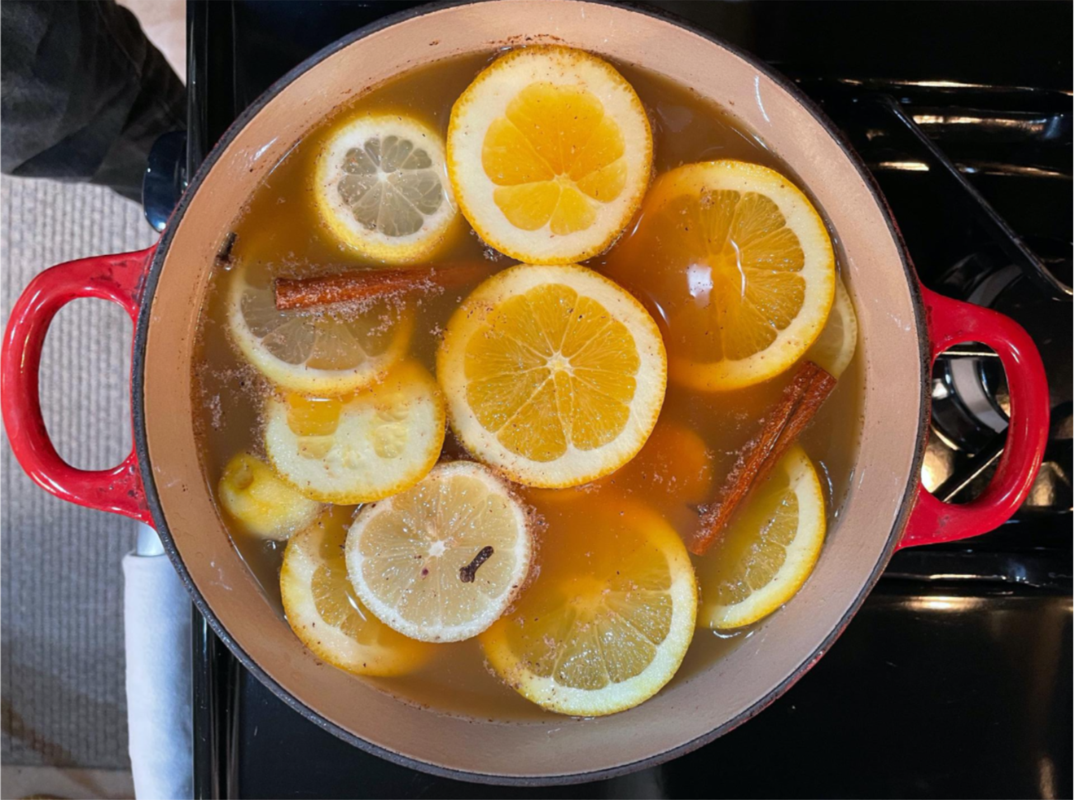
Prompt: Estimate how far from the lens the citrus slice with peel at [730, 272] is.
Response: Around 0.416 metres.

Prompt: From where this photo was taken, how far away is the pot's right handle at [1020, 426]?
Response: Roughly 0.382 metres from the viewpoint.

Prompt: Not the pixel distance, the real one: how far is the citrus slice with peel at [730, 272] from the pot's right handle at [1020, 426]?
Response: It's about 0.108 metres.

